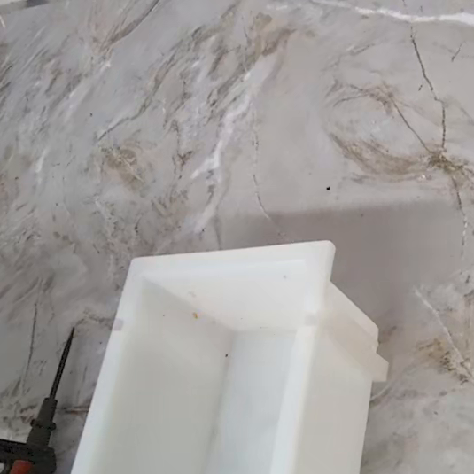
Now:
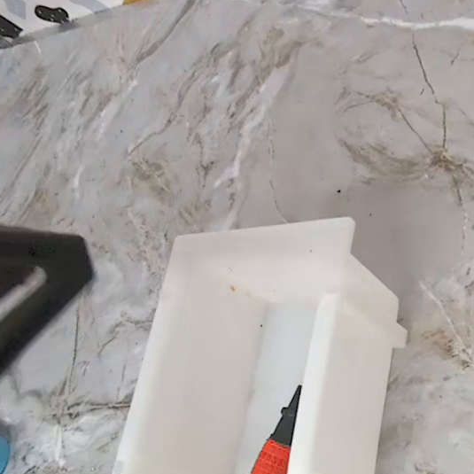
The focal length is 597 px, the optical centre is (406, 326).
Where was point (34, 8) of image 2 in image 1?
out of view
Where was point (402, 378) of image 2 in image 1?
[394, 392]
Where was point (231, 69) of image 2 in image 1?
[214, 55]
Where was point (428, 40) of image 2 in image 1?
[427, 34]
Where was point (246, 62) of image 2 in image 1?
[230, 48]
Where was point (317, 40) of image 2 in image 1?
[308, 29]
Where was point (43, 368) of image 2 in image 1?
out of view
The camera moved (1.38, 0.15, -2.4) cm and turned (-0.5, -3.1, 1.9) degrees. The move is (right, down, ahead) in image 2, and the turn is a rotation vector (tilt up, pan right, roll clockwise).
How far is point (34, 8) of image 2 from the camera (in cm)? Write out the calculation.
In image 1: out of view, so can't triangulate
Estimated depth ≈ 70.3 cm
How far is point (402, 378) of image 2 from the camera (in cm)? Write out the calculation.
In image 1: (394, 392)
Lens distortion: small
Corrected for the turn = (394, 392) rotated by (0.5, 3.1, -1.9) degrees = (428, 387)
Disparity in x = 428 - 402 = 26 px
Pixels from centre = 428 - 406 = 22 px
Depth = (focal length · move right - pixels from centre · move ahead) / disparity = (597 · 1.38 - 22 · (-2.4)) / 26 = (823.86 - (-52.8)) / 26 = 876.66 / 26 = 33.7 cm
